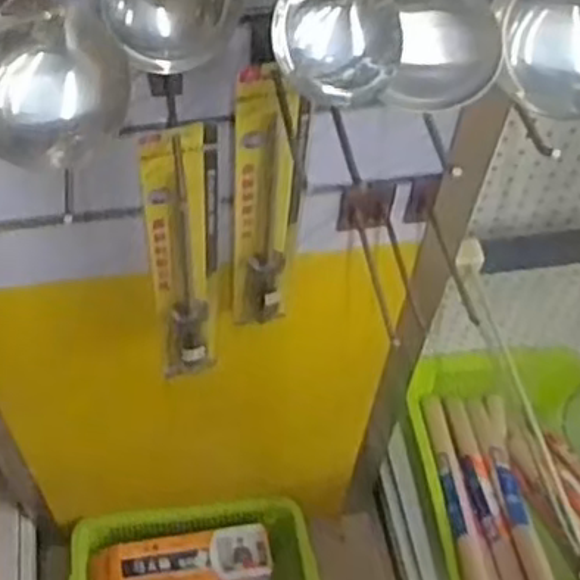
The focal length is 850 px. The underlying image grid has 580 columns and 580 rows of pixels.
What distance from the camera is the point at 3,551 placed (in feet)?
4.288

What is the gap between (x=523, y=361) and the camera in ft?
4.540

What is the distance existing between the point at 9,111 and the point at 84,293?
849mm

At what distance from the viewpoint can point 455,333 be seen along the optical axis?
1366mm

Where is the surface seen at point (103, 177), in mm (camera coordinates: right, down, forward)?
(-159, -96, 704)

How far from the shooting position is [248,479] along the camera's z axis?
1323mm

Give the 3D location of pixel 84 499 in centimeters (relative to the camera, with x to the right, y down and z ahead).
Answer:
(-33.2, 33.5, 137.1)

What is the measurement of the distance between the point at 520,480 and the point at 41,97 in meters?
1.070

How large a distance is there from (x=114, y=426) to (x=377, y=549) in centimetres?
52.3

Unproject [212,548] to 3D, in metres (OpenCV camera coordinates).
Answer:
(-0.126, 0.398, 1.369)

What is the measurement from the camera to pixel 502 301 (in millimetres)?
1297

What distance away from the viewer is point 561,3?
1.540 feet

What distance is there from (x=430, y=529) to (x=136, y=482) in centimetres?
44.3

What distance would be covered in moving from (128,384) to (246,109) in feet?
2.527

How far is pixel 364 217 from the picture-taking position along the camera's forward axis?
789 mm

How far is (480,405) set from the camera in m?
1.422

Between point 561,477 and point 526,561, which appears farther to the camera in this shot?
point 561,477

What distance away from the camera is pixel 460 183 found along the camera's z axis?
31.43 inches

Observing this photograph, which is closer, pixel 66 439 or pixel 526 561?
pixel 526 561

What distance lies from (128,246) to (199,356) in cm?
11.9
